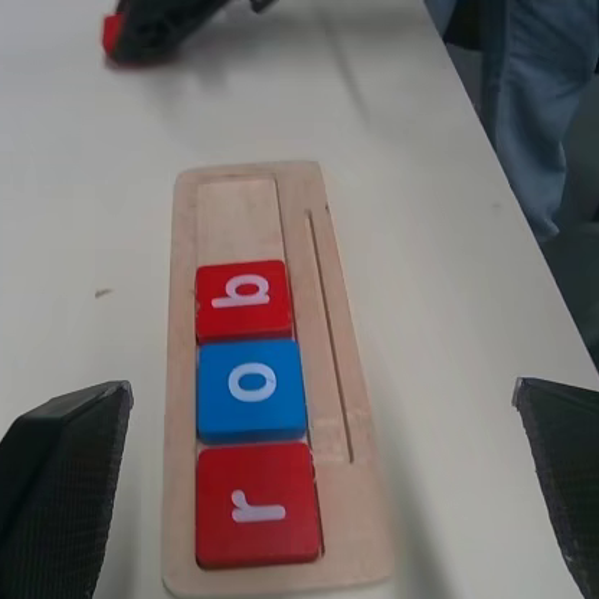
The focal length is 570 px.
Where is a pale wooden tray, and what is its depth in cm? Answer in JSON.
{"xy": [252, 212], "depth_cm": 20.7}
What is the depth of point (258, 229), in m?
0.202
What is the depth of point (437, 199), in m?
0.214
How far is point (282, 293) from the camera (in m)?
0.175
